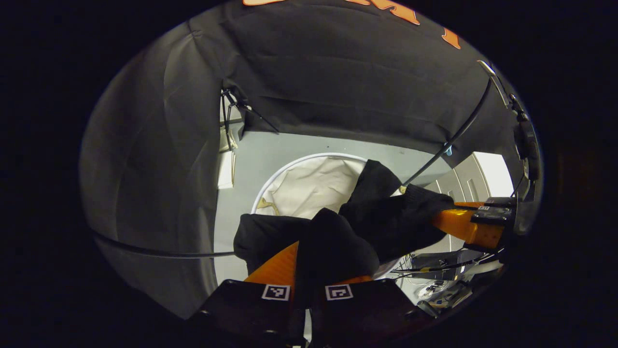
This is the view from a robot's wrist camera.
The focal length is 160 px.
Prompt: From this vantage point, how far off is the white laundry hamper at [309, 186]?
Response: About 47.6 cm.

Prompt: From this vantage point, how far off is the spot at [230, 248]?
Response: About 67.3 cm.

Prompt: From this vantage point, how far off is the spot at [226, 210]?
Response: About 79.3 cm.

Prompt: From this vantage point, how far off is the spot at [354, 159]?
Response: About 38.2 cm.

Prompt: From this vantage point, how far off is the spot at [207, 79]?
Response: About 53.3 cm.

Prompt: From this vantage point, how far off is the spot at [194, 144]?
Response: About 62.1 cm.

